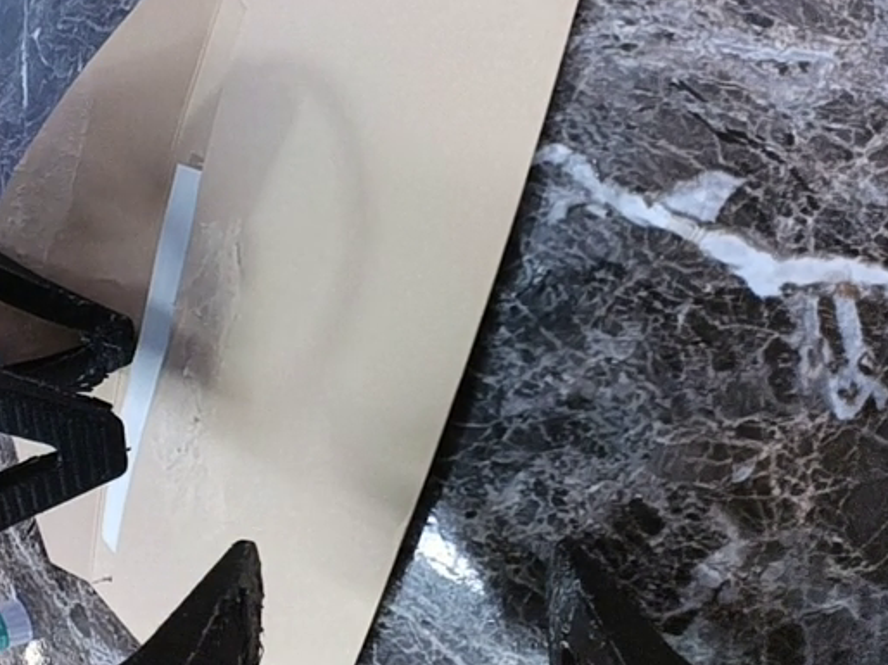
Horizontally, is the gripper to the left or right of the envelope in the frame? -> Right
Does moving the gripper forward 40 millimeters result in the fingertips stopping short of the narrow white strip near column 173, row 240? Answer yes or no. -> Yes
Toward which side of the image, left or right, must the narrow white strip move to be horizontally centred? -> Right
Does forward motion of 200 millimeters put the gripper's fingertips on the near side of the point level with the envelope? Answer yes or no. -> No
